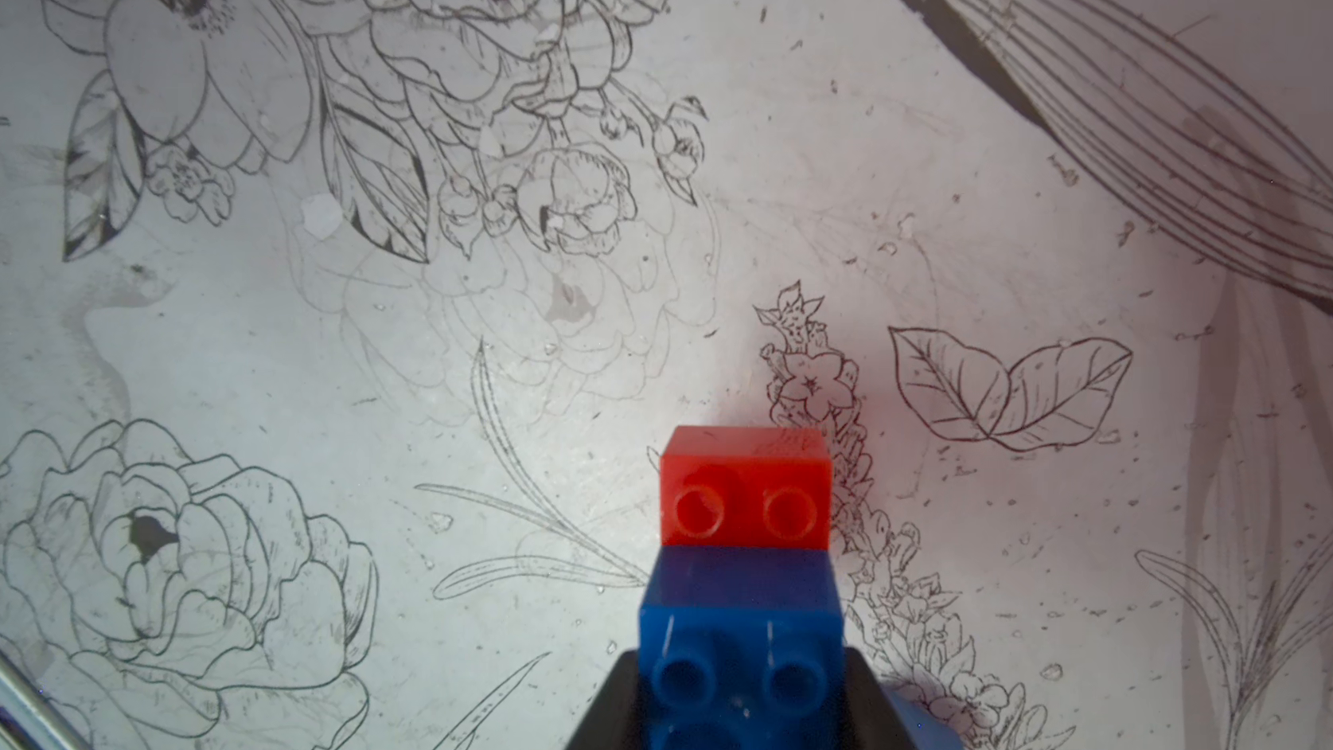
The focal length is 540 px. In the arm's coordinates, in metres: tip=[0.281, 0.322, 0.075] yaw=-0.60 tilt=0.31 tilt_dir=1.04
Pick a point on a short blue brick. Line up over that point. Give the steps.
Short blue brick: at (738, 610)
Spot straight below the gripper: (743, 681)
Offset right in the image ≈ 0.000 m
Offset up in the image ≈ 0.019 m
Image right, in the arm's axes = (cos(yaw), sin(yaw)) = (cos(-0.60), sin(-0.60)) = (0.825, -0.565)
Image up, in the arm's axes = (-sin(yaw), cos(yaw)) = (0.565, 0.825)
Move = offset right · image right + offset up · image up = 0.000 · (0.825, -0.565) + 0.019 · (0.565, 0.825) = (0.011, 0.016) m
New position = tip + move = (0.281, 0.322) + (0.011, 0.016) = (0.292, 0.338) m
Length of the move = √(0.011² + 0.016²) = 0.019 m
Lined up before the move (within 0.02 m)? 0.019 < 0.02, so yes
